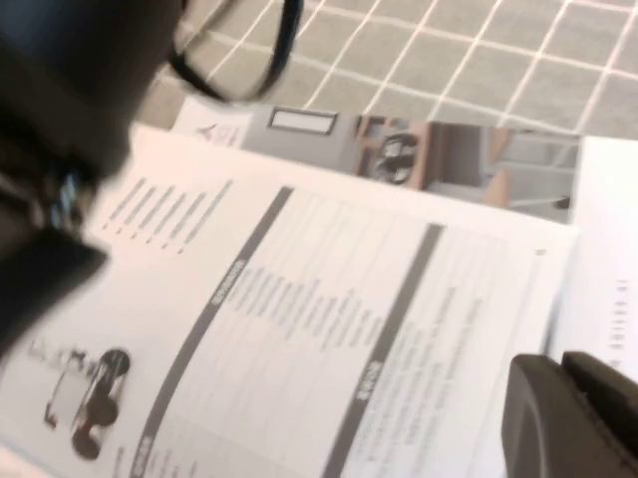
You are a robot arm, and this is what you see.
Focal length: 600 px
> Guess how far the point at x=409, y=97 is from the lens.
442 millimetres.
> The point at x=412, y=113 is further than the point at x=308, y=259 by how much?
94 millimetres.
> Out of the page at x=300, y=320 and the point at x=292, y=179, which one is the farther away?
The point at x=292, y=179.
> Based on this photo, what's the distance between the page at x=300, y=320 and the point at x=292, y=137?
141 millimetres.
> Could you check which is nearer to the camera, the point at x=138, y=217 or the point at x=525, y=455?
The point at x=525, y=455.
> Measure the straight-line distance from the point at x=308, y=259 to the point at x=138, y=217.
119 millimetres.
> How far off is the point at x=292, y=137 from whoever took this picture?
405 millimetres.
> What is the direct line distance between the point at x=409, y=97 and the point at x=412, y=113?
17 millimetres.
